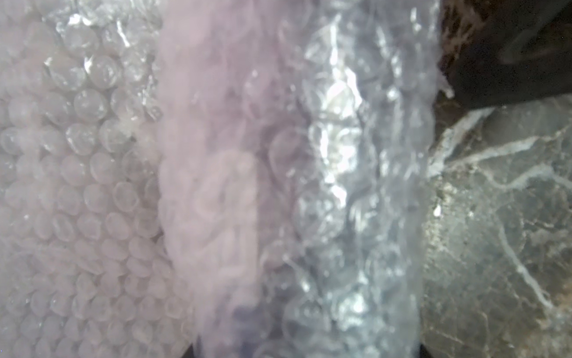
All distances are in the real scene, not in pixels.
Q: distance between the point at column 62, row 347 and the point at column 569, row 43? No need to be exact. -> Approx. 222 mm.
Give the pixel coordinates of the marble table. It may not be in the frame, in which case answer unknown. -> column 554, row 221
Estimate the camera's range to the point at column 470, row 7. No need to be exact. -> Approx. 88 mm.
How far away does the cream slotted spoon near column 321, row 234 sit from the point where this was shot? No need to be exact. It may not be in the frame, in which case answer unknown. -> unknown
